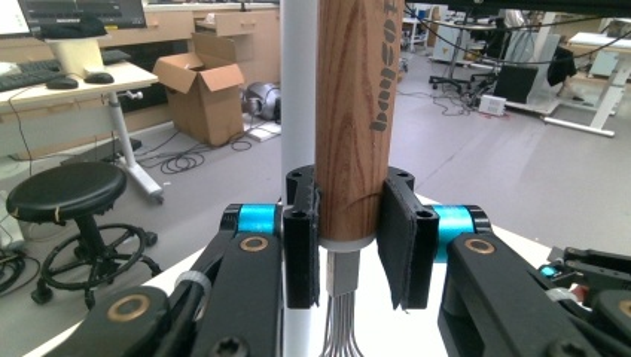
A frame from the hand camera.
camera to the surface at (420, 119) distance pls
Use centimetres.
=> About 289.8 cm.
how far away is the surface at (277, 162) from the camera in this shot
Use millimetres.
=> About 2074 mm.
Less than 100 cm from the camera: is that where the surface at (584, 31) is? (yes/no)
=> No.
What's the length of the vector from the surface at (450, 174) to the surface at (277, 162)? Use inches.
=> About 43.4 in.
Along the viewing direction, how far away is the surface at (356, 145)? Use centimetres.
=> About 8.7 cm.
